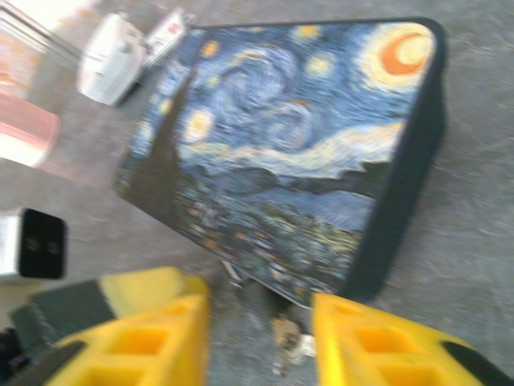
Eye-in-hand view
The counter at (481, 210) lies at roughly 162 mm from the camera.
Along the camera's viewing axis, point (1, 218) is 186 mm out.
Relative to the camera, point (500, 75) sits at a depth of 176 mm.
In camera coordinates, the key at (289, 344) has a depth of 184 mm.
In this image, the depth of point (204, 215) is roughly 162 mm.
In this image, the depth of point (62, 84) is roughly 524 mm.
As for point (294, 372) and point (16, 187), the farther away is point (16, 187).
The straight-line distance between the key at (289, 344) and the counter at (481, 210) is 129 mm.
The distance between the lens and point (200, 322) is 80 mm.
